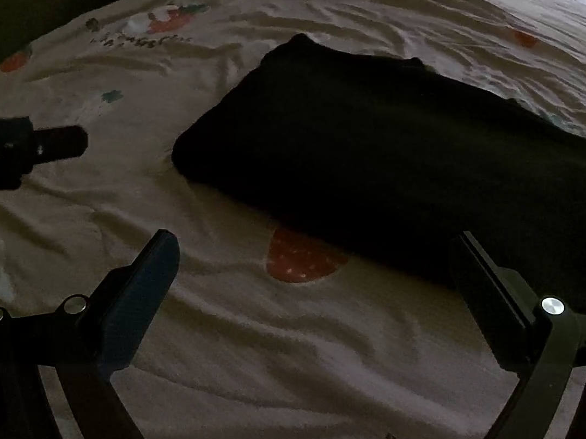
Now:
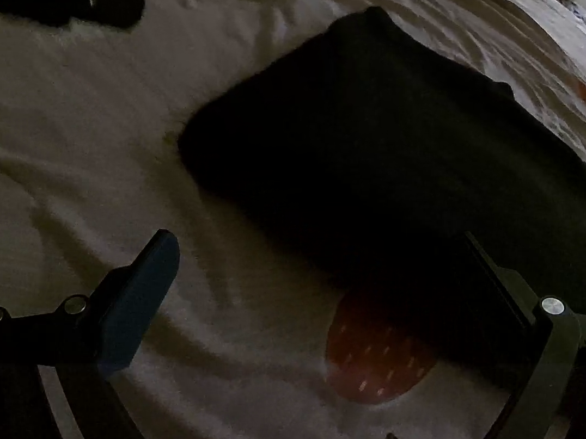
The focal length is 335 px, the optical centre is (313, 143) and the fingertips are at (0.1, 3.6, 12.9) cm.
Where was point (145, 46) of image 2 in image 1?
[139, 108]
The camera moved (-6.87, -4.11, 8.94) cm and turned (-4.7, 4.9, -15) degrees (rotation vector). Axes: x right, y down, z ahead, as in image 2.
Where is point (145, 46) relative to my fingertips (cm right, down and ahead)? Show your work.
In image 1: (139, 108)
Lens distortion: too large to triangulate
Depth ≈ 20.6 cm
Right of the camera ≈ -11.7 cm
Down from the camera ≈ -6.8 cm
Offset = (right, down, depth) − fingertips = (-11.7, -6.8, 20.6) − (0.1, 3.6, 12.9) = (-11.8, -10.4, 7.7) cm
Is that point where the fingertips would close? no
